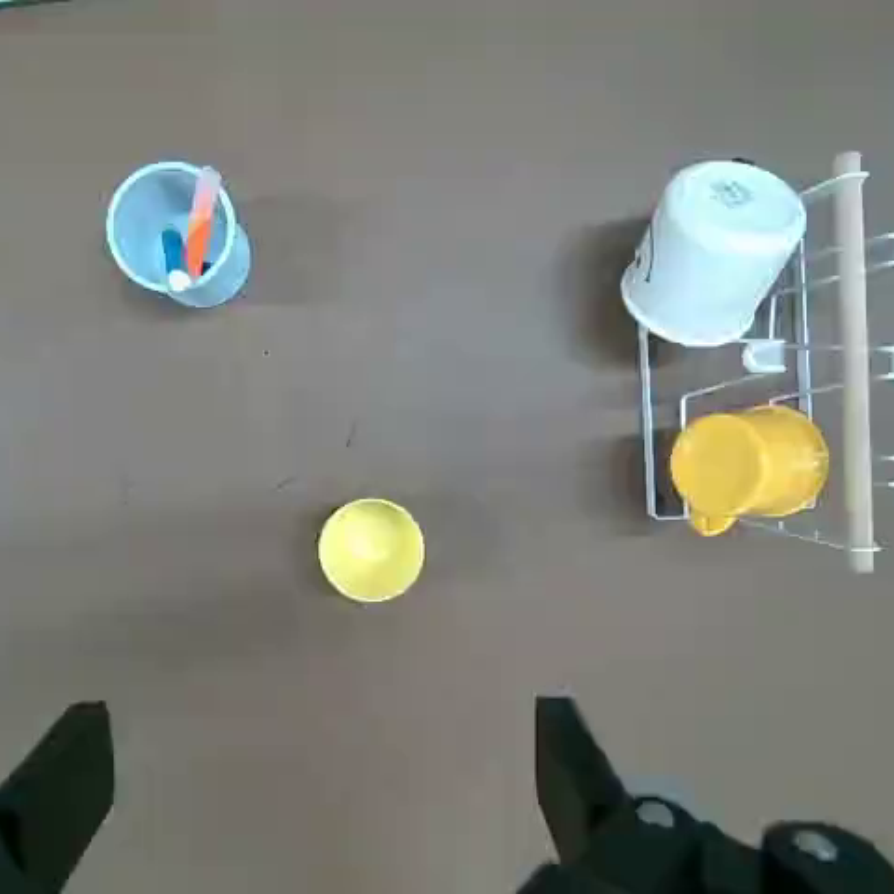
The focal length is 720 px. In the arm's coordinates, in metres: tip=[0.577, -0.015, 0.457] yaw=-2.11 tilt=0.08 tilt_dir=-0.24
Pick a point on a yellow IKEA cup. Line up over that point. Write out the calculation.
Yellow IKEA cup: pixel (758, 460)
Going straight down, the gripper lands at: (374, 493)
Offset right in the picture ≈ 0.237 m
Offset up in the picture ≈ 0.034 m
Picture right, in the arm's axes = (cos(yaw), sin(yaw)) = (cos(-2.11), sin(-2.11)) = (-0.513, -0.858)
Picture up, in the arm's axes = (-sin(yaw), cos(yaw)) = (0.858, -0.513)
Move = offset right × picture right + offset up × picture up = 0.237 × (-0.513, -0.858) + 0.034 × (0.858, -0.513) = (-0.092, -0.221) m
Goal = tip + move = (0.577, -0.015) + (-0.092, -0.221) = (0.485, -0.236) m
Length of the move = √((-0.092)² + (-0.221)²) = 0.239 m
Lined up before the move (within 0.02 m)? 0.239 ≥ 0.02, so no
